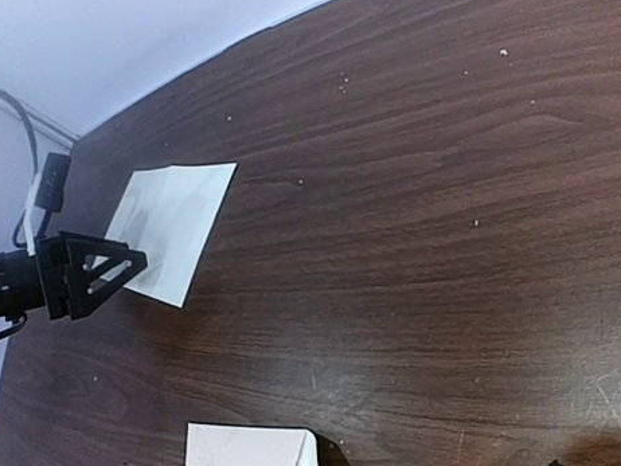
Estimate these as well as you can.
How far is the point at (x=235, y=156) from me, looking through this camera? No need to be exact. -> Roughly 0.42 m
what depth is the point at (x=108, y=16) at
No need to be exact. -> Roughly 0.55 m
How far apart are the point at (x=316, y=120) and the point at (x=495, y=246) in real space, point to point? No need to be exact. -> Roughly 0.19 m
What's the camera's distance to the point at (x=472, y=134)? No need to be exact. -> Roughly 0.28 m
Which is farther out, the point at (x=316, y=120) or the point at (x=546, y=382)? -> The point at (x=316, y=120)
